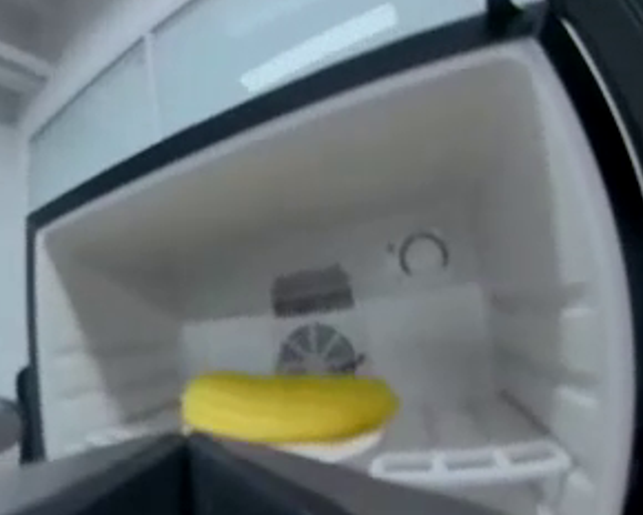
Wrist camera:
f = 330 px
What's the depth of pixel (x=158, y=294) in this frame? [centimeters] Pixel (x=158, y=294) sits about 35.5 cm away.
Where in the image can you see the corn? (x=289, y=405)
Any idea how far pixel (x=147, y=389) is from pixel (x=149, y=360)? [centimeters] Best guess: 3.2 cm.
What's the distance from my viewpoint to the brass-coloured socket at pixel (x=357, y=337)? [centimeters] I can't tell, because I don't see any brass-coloured socket.
